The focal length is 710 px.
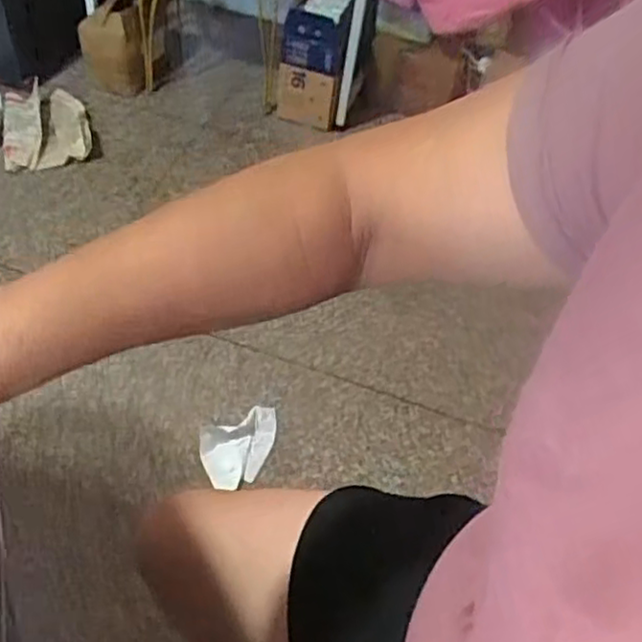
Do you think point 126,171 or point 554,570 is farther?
point 126,171

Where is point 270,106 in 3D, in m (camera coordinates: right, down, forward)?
(-0.117, -0.492, 1.636)

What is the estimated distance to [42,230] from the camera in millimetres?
1429

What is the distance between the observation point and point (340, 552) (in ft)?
1.830

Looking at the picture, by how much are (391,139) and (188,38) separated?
1.526m

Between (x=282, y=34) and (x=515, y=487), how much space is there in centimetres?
148.5

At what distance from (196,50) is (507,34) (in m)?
0.723

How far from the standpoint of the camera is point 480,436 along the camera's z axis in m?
1.213

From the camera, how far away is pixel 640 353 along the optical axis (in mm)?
235

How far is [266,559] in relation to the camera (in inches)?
22.54

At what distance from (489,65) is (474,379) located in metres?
0.782

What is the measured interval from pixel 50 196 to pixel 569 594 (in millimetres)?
1492

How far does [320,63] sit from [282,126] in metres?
0.184

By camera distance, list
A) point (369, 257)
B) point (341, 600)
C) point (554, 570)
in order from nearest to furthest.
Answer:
point (554, 570), point (369, 257), point (341, 600)

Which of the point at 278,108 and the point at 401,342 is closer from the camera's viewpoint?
the point at 401,342

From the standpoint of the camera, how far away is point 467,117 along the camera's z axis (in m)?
0.315

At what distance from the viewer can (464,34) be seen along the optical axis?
1.543m

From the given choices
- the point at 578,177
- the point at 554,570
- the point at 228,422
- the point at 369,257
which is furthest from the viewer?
the point at 228,422

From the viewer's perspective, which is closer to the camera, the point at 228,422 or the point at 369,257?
the point at 369,257

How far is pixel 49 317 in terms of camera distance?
0.304 m

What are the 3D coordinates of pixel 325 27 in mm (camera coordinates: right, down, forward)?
(8, -604, 1473)

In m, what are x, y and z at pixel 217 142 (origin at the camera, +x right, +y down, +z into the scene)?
(-0.242, -0.418, 1.659)

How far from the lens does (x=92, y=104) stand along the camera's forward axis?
5.340 feet
